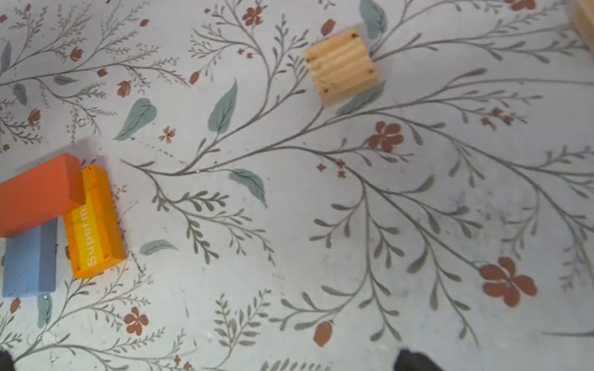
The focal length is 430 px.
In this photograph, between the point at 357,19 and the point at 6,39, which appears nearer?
the point at 357,19

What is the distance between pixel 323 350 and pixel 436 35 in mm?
157

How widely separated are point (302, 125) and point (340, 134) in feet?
0.07

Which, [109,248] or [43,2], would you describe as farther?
[43,2]

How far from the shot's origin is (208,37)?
0.26 m

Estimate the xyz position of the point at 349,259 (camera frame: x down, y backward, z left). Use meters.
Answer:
(0.032, -0.219, -0.022)

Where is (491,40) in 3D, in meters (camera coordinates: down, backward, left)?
(-0.068, -0.227, -0.092)

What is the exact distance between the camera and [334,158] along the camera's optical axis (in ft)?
0.76

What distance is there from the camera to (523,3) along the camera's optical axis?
0.746 feet

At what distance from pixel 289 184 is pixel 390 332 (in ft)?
0.26

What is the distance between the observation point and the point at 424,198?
219 millimetres

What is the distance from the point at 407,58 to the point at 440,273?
0.330 feet

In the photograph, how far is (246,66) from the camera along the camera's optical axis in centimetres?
25.0

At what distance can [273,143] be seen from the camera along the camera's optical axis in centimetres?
23.8

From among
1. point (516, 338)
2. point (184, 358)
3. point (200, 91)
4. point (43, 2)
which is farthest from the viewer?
point (43, 2)

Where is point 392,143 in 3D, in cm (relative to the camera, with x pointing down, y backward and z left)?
(-2.1, -22.6, -4.5)

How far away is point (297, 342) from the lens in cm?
21.7

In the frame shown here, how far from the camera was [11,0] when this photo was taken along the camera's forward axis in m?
0.31

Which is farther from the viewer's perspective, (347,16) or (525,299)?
(347,16)

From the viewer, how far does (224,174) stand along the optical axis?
240 millimetres

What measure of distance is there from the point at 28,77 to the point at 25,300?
6.10 inches

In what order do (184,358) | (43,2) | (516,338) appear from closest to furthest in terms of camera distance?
(516,338) < (184,358) < (43,2)

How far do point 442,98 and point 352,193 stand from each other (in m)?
0.06
